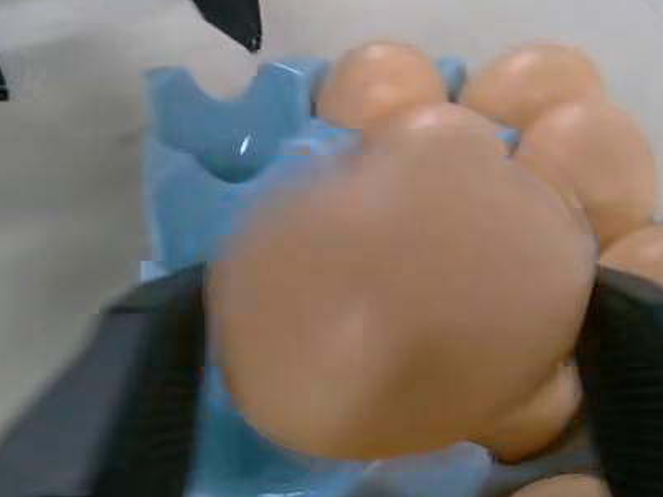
Input: How far is the spot at pixel (x=244, y=408) from me, looking through this camera, in cm? Round it. Don't use digits.
Output: Nine centimetres.
Input: From the viewpoint of this shot, is the spot at pixel (x=439, y=294) under 4 centimetres away?
Output: Nope.
Input: Depth of the spot at pixel (x=470, y=393) from the viewer, in cm? Round it. Don't use digits.
Output: Eight centimetres.
